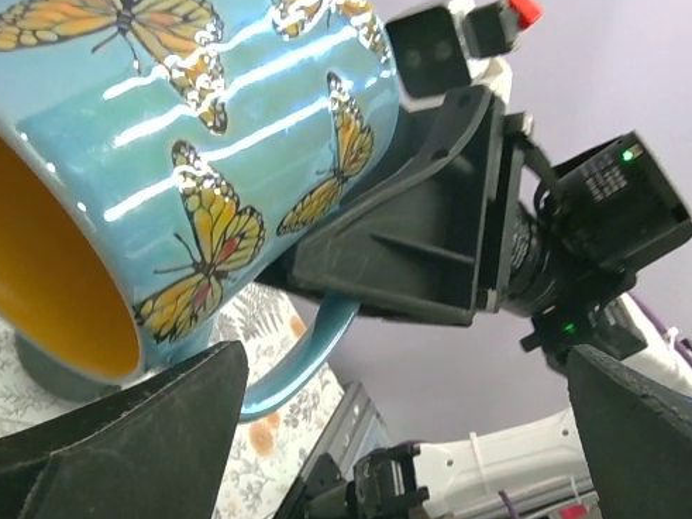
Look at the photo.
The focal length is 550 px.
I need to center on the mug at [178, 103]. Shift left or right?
Hmm, left.
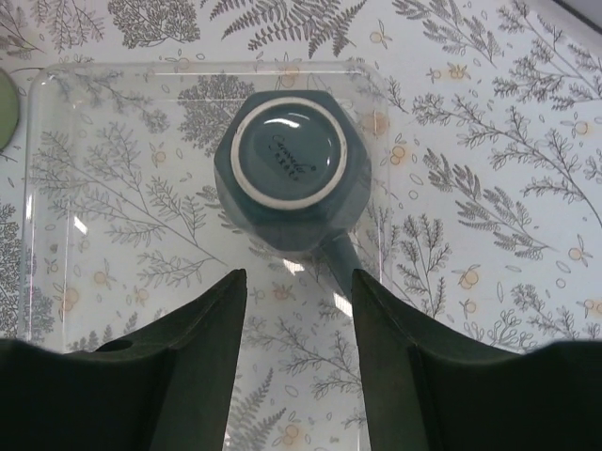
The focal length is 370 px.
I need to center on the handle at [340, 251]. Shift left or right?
Hmm, right.
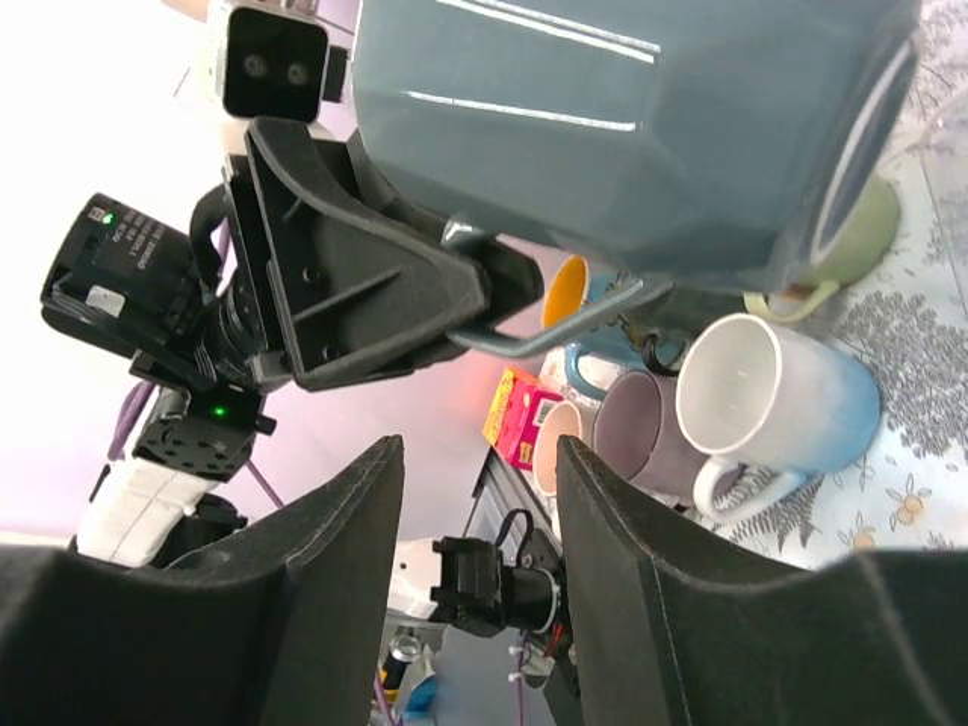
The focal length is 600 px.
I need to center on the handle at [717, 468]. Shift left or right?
Hmm, right.
